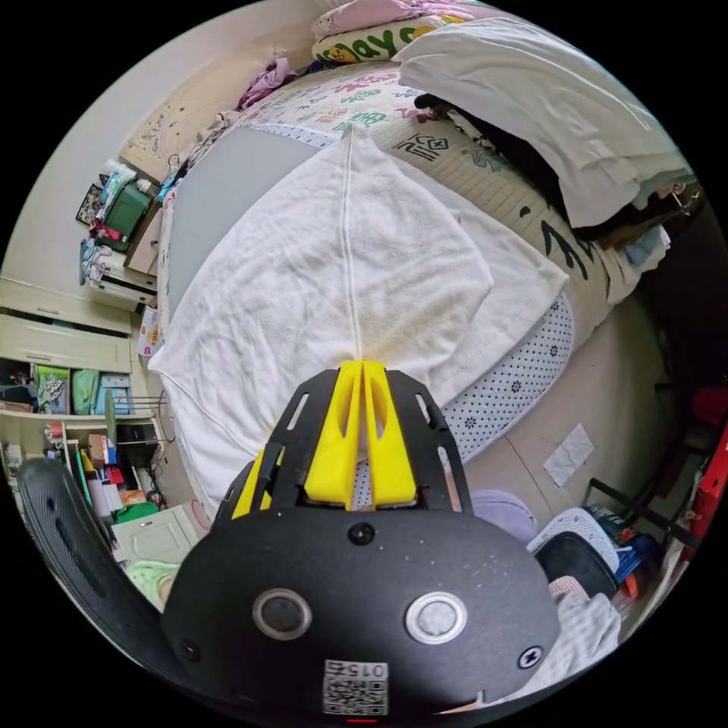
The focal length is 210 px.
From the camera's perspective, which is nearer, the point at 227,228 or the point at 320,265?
the point at 320,265

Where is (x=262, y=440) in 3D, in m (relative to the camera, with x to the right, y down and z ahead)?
(-0.122, 0.084, 0.226)

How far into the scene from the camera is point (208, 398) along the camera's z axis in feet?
0.877

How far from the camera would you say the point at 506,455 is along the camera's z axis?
62.6 cm

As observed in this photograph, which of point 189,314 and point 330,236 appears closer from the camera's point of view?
point 330,236

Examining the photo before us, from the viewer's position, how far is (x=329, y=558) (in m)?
0.039

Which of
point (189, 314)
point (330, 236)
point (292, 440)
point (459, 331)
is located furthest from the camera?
point (189, 314)

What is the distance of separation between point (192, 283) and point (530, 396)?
0.519m

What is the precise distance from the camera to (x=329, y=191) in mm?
219

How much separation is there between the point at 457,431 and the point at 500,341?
0.095 m

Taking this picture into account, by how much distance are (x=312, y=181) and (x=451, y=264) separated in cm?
24.8

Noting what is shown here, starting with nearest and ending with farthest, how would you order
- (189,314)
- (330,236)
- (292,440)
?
(292,440) → (330,236) → (189,314)

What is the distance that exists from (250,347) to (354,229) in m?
0.182

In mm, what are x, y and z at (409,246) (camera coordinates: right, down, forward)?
(41, -113, 177)

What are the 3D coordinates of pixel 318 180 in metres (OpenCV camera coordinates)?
(-0.067, -0.267, 0.229)

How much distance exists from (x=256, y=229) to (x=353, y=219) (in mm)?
157

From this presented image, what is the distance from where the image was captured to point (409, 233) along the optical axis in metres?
0.178

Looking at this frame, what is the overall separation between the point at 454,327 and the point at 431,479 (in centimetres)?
12.8

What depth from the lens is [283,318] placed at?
22.2 centimetres

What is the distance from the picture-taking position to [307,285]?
21.5 cm

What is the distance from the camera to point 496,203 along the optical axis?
0.195 m

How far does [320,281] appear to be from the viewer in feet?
0.690

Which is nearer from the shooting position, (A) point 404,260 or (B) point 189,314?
(A) point 404,260
